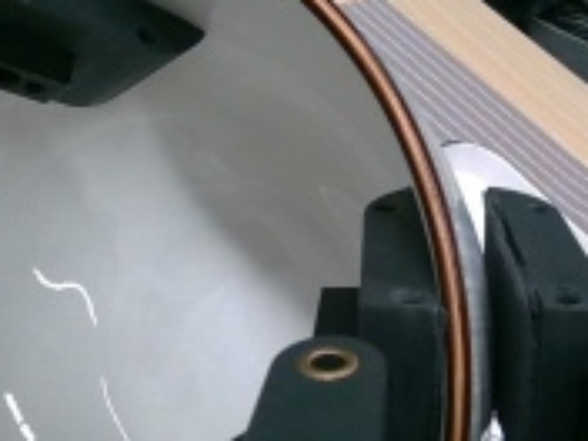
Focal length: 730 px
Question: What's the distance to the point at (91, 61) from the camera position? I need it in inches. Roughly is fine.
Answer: 5in

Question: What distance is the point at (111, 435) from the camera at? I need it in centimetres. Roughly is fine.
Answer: 14cm

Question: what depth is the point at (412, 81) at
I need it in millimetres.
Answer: 475mm

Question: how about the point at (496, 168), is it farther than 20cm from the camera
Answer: yes

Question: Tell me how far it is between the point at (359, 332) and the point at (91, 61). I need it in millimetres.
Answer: 69mm

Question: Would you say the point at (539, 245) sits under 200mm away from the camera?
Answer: yes

